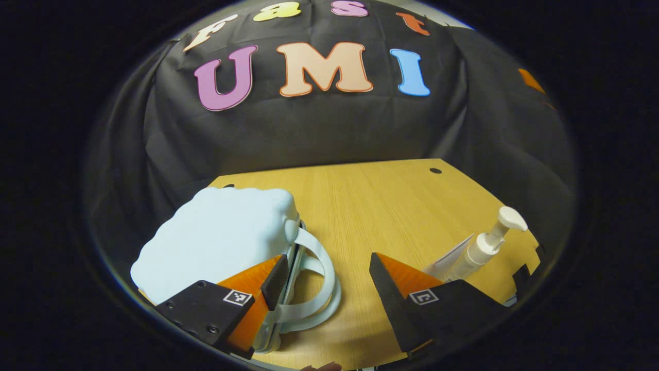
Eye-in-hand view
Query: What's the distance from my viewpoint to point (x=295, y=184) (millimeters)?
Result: 545 mm
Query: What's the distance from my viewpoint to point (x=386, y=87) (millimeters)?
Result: 501 mm
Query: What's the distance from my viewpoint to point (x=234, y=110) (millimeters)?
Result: 488 mm
